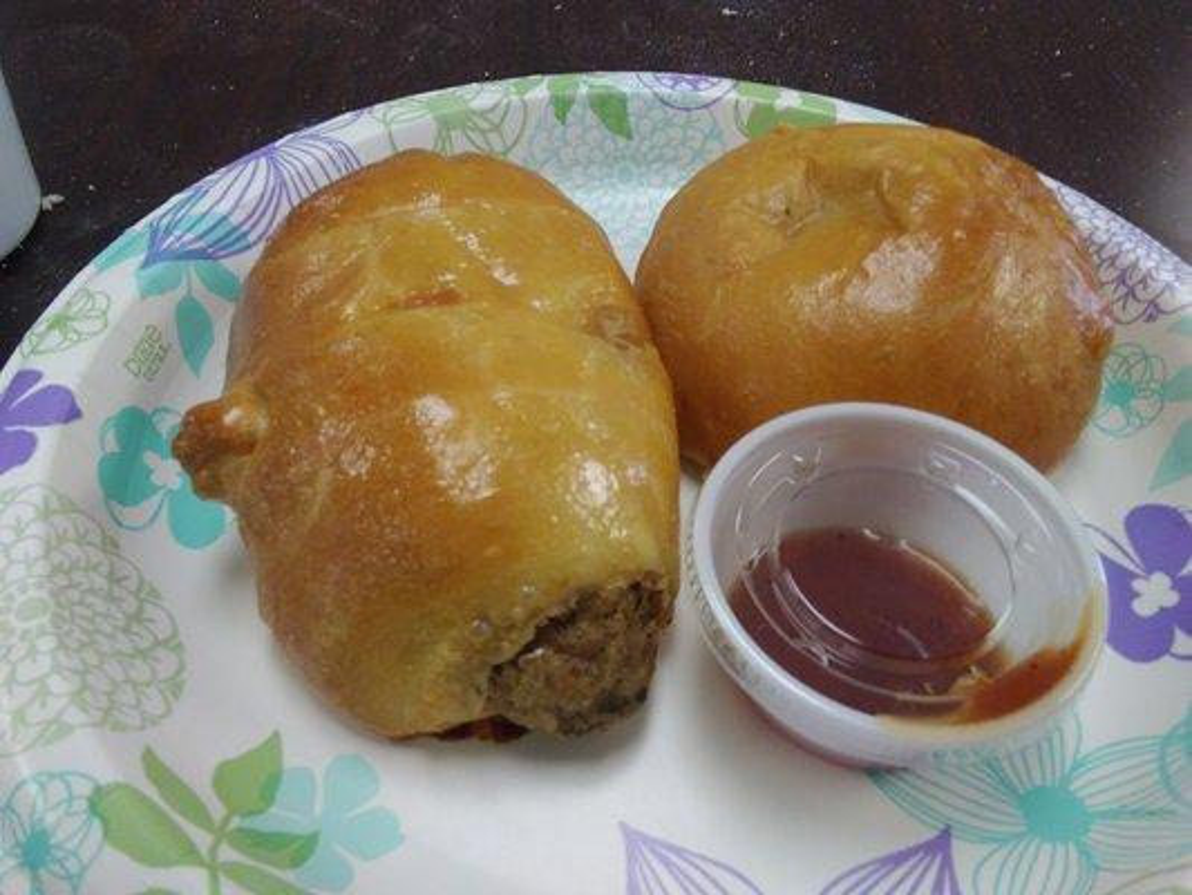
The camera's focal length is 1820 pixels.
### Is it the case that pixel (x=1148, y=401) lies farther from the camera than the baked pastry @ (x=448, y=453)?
yep

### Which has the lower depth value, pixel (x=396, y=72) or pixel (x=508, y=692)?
pixel (x=508, y=692)

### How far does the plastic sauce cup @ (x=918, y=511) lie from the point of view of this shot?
about 0.295 metres

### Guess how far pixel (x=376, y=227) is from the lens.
about 0.290 metres

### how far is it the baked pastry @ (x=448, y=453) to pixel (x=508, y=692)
about 0.036 metres

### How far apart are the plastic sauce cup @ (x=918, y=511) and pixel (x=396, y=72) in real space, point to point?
about 0.199 metres

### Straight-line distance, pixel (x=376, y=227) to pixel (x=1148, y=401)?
about 0.144 metres

